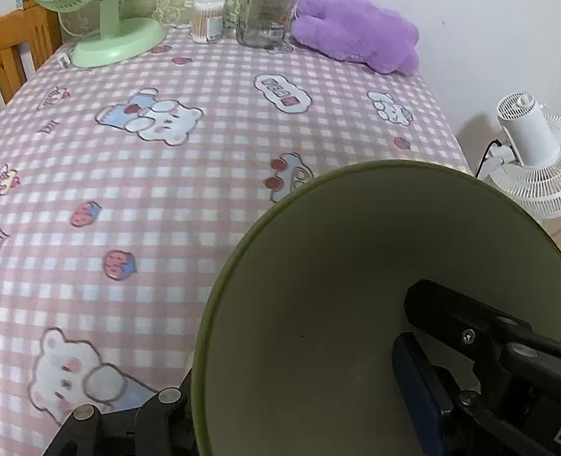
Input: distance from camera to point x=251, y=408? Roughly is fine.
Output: 3 inches
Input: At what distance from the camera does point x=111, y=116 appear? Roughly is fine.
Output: 12 inches
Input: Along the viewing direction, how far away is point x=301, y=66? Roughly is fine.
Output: 17 inches
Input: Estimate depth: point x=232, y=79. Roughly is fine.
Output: 15 inches
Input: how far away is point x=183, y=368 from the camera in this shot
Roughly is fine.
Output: 8 inches
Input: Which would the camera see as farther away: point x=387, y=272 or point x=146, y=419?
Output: point x=387, y=272
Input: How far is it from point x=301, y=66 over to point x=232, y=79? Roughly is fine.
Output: 5 inches
